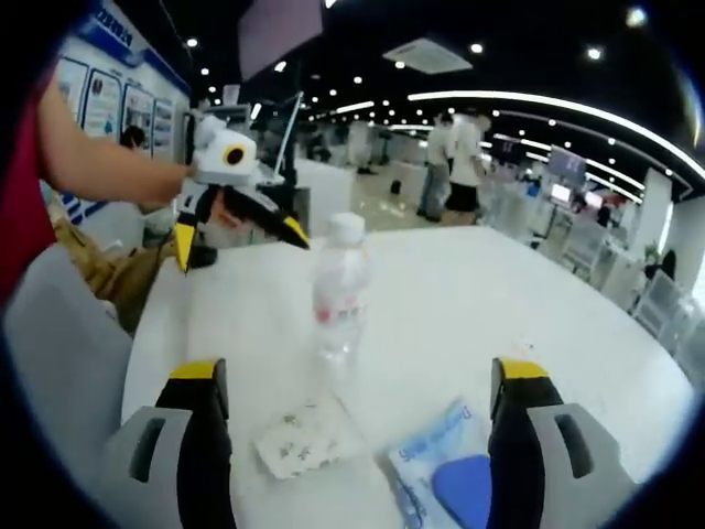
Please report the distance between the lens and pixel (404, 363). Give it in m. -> 0.280
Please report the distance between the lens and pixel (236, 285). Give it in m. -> 0.382
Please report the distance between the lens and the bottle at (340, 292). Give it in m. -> 0.219
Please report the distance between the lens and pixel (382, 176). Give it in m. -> 5.052
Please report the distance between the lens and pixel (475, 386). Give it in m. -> 0.242
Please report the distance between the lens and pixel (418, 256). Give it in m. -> 0.574
